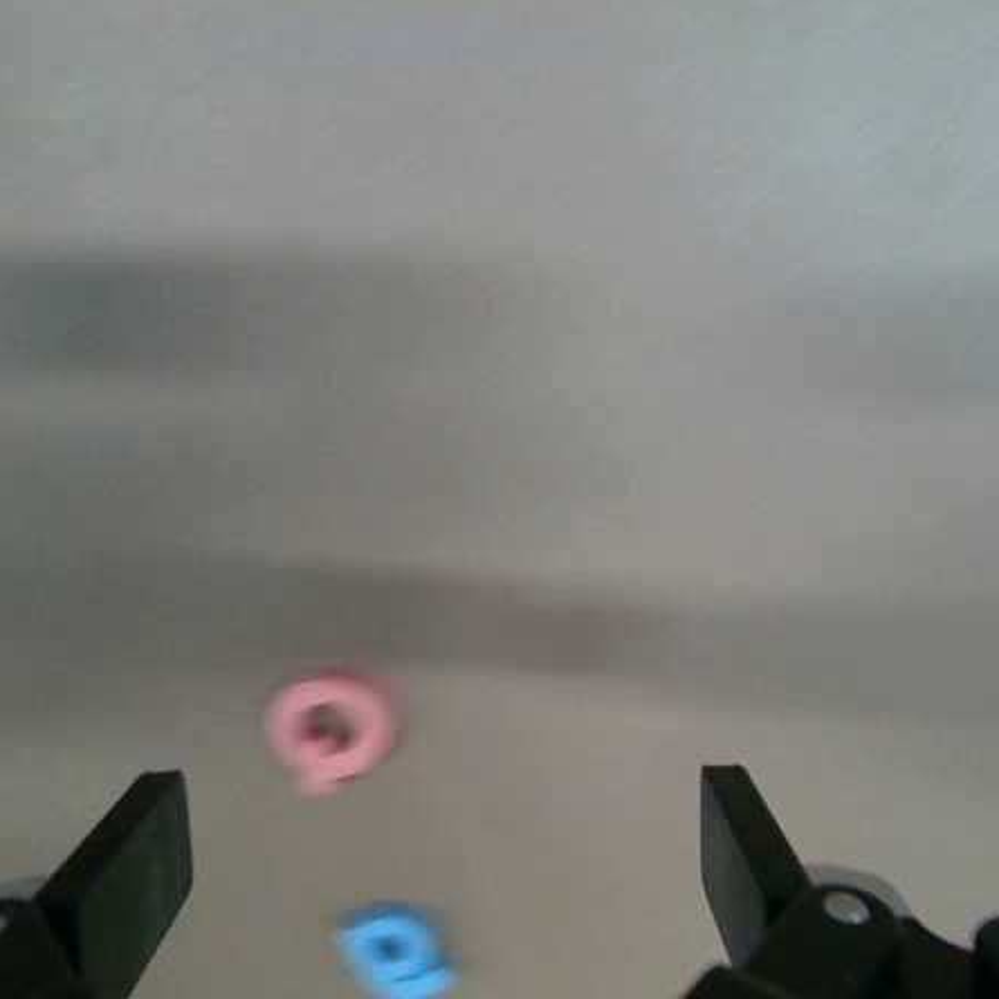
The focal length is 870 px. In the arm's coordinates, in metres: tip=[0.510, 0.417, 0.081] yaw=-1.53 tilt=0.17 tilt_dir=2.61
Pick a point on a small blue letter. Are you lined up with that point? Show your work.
Small blue letter: pixel (391, 948)
Spot straight below the gripper: (488, 601)
Gap right in the image ≈ -0.033 m
Gap up in the image ≈ -0.119 m
Image right, in the arm's axes = (cos(yaw), sin(yaw)) = (cos(-1.53), sin(-1.53)) = (0.041, -0.999)
Image up, in the arm's axes = (-sin(yaw), cos(yaw)) = (0.999, 0.041)
Move = gap right · image right + gap up · image up = -0.033 · (0.041, -0.999) + (-0.119) · (0.999, 0.041) = (-0.120, 0.028) m
Target = tip + move = (0.510, 0.417) + (-0.120, 0.028) = (0.390, 0.445) m
Length of the move = √((-0.120)² + 0.028²) = 0.123 m
Lined up (within 0.02 m)? 0.123 ≥ 0.02, so no
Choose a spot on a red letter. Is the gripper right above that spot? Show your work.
Red letter: pixel (333, 730)
Spot straight below the gripper: (488, 601)
Gap right in the image ≈ -0.047 m
Gap up in the image ≈ -0.041 m
Image right, in the arm's axes = (cos(yaw), sin(yaw)) = (cos(-1.53), sin(-1.53)) = (0.041, -0.999)
Image up, in the arm's axes = (-sin(yaw), cos(yaw)) = (0.999, 0.041)
Move = gap right · image right + gap up · image up = -0.047 · (0.041, -0.999) + (-0.041) · (0.999, 0.041) = (-0.043, 0.045) m
Target = tip + move = (0.510, 0.417) + (-0.043, 0.045) = (0.467, 0.462) m
Length of the move = √((-0.043)² + 0.045²) = 0.062 m
Lined up (within 0.02 m)? 0.062 ≥ 0.02, so no
